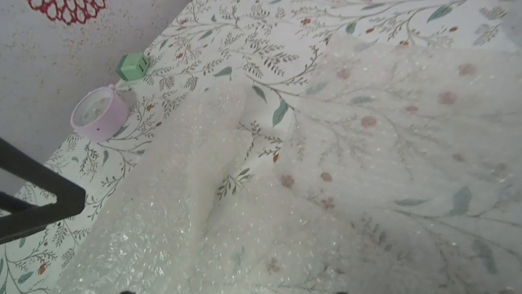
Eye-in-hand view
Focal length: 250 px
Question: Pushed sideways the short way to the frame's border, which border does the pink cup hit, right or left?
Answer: left

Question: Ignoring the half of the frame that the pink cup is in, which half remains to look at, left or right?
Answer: right

